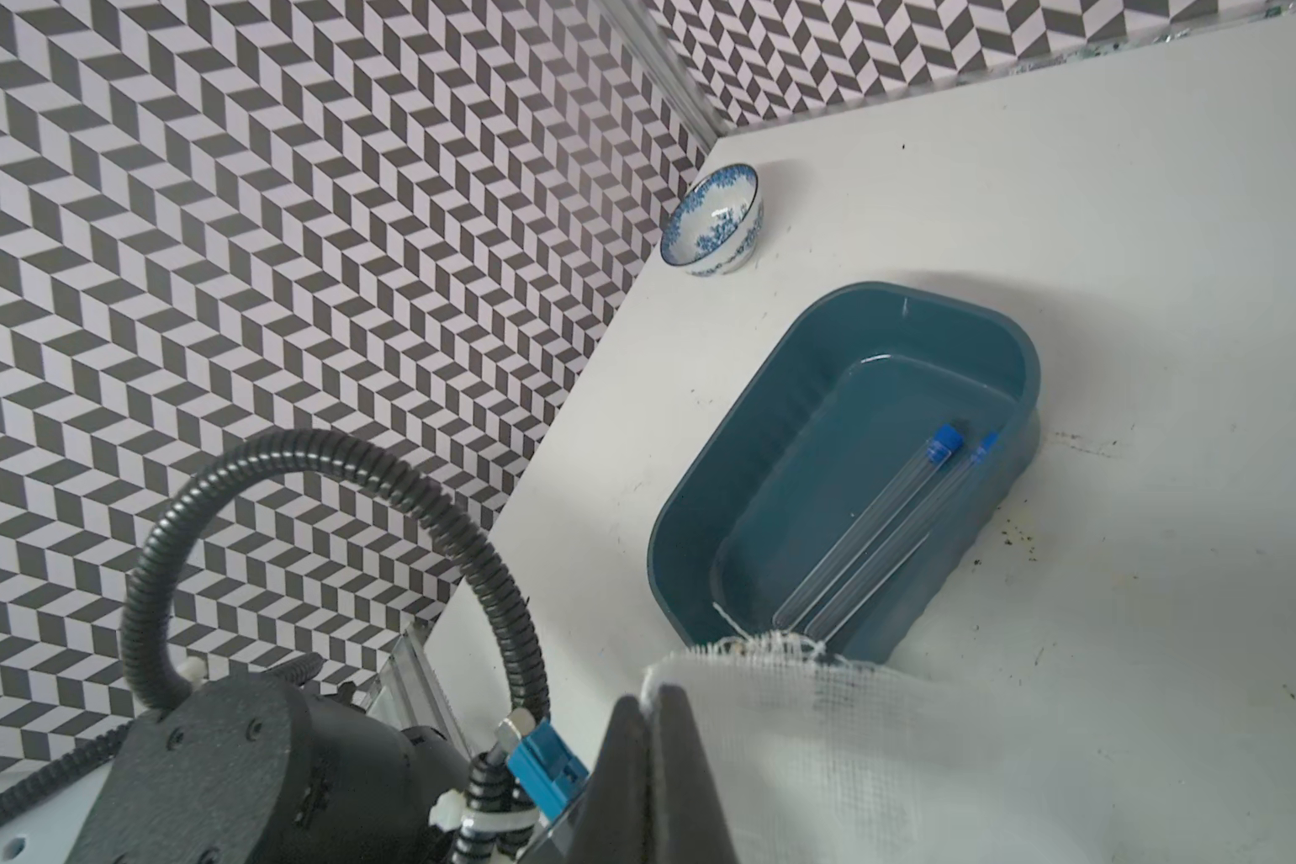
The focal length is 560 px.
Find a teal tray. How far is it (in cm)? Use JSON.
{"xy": [1025, 371], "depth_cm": 30.0}
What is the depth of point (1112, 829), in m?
0.231
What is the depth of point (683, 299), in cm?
61.5
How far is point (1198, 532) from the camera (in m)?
0.257
